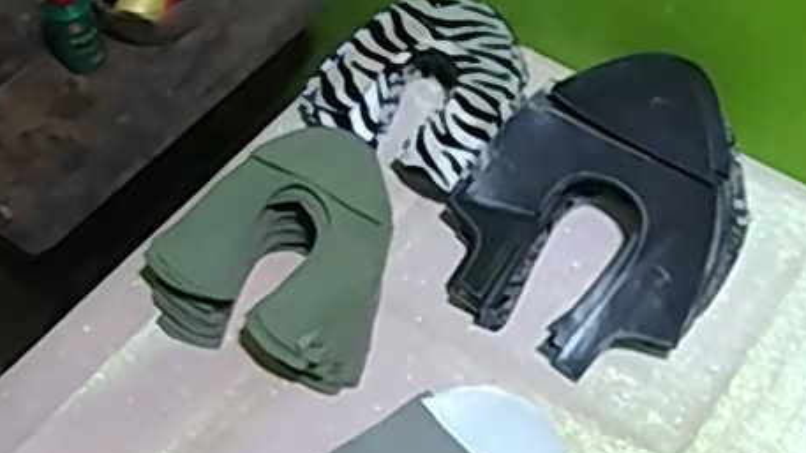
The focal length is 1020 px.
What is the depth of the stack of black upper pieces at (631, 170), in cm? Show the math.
Opposite edges: (580, 71), (578, 379)
Physical size ≈ 23.0 cm
Size in the image = √((580 - 578)² + (379 - 71)²) = 308 px
Distance = focal length × physical size / size in the image = 1020 × 23.0 / 308 = 76.2 cm
